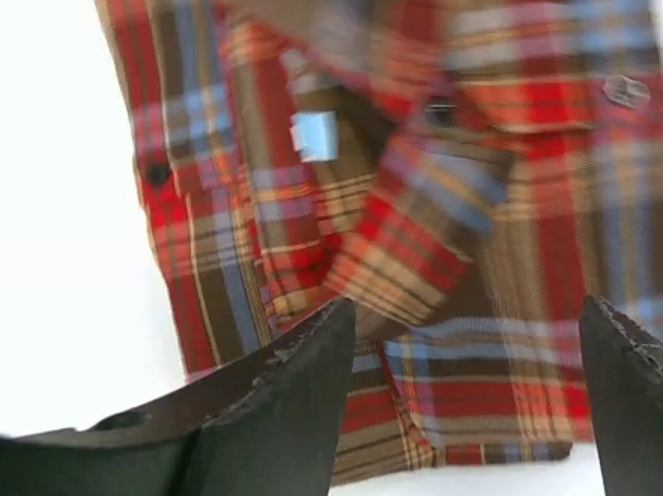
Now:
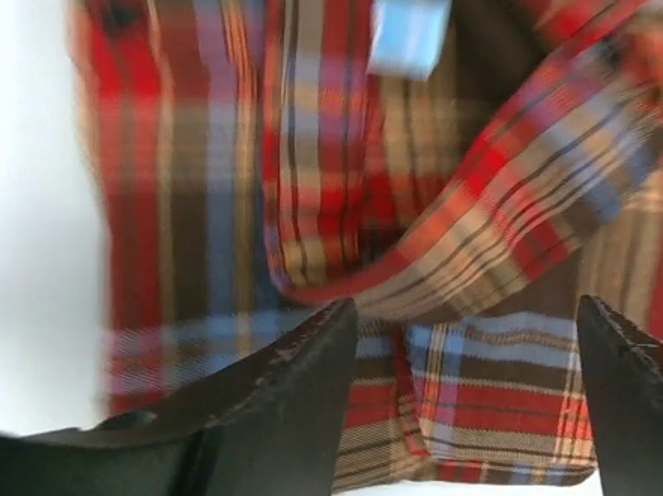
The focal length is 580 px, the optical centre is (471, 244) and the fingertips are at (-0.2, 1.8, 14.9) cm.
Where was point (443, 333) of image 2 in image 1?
[408, 344]
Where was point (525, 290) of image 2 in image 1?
[448, 300]
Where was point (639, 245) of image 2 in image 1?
[523, 248]
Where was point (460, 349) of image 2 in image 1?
[425, 354]
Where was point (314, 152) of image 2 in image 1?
[281, 231]
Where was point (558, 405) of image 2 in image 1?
[509, 388]
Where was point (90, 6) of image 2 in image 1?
[141, 173]
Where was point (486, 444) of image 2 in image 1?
[465, 428]
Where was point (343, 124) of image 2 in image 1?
[296, 207]
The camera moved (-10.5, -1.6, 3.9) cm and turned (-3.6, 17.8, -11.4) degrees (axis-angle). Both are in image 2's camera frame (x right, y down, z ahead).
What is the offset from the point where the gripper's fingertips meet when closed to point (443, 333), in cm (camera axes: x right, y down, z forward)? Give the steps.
Same point in image 1: (408, 344)
Lens distortion: small
With the camera's turn undone = (408, 344) rotated by (3.6, -17.8, 11.4) degrees = (198, 280)
Disparity in x = 198 − 443 = -245 px
Pixels from centre = 198 − 471 = -273 px
Depth = (focal length × move right − pixels from centre × move ahead) ÷ disparity = (580 × (-10.5) − (-273) × 3.9) ÷ (-245) = (-6090 − (-1064.7)) ÷ (-245) = -5025.3 ÷ (-245) = 20.5 cm
Right of the camera = (x − centre x) × depth ÷ focal length = (443 − 471) × 20.5 ÷ 580 = -1.0 cm
Down from the camera = (y − centre y) × depth ÷ focal length = (333 − 244) × 20.5 ÷ 580 = 3.1 cm
Offset = (right, down, depth) − fingertips = (-1.0, 3.1, 20.5) − (-0.2, 1.8, 14.9) = (-0.8, 1.3, 5.6) cm
Would the fingertips close on that exact spot? no
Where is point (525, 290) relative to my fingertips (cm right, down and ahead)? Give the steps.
Same point in image 1: (448, 300)
Lens distortion: small
With the camera's turn undone = (448, 300) rotated by (3.6, -17.8, 11.4) degrees = (253, 241)
Disparity in x = 253 − 525 = -272 px
Pixels from centre = 253 − 471 = -218 px
Depth = (focal length × move right − pixels from centre × move ahead) ÷ disparity = (580 × (-10.5) − (-218) × 3.9) ÷ (-272) = (-6090 − (-850.2)) ÷ (-272) = -5239.8 ÷ (-272) = 19.3 cm
Right of the camera = (x − centre x) × depth ÷ focal length = (525 − 471) × 19.3 ÷ 580 = 1.8 cm
Down from the camera = (y − centre y) × depth ÷ focal length = (290 − 244) × 19.3 ÷ 580 = 1.5 cm
Offset = (right, down, depth) − fingertips = (1.8, 1.5, 19.3) − (-0.2, 1.8, 14.9) = (2.0, -0.3, 4.4) cm
Would the fingertips close on that exact spot? no
